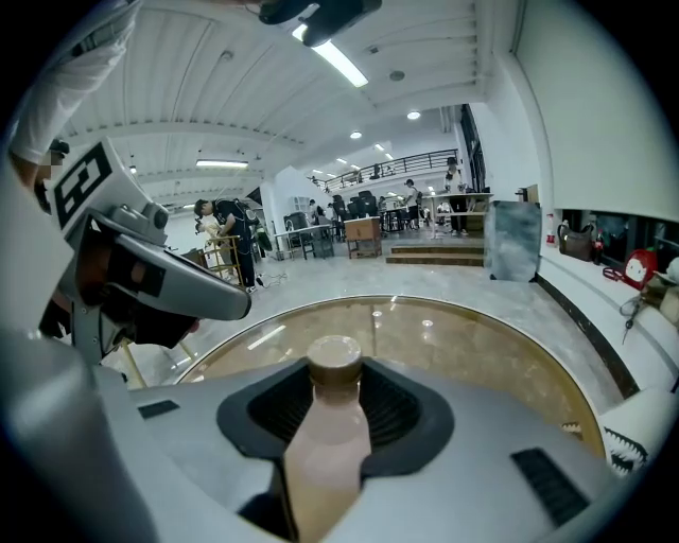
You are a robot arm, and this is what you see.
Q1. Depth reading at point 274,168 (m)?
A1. about 3.72 m

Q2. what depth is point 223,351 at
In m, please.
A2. about 0.26 m

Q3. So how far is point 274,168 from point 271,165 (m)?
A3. about 0.15 m

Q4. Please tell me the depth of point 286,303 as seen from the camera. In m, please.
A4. about 1.53 m

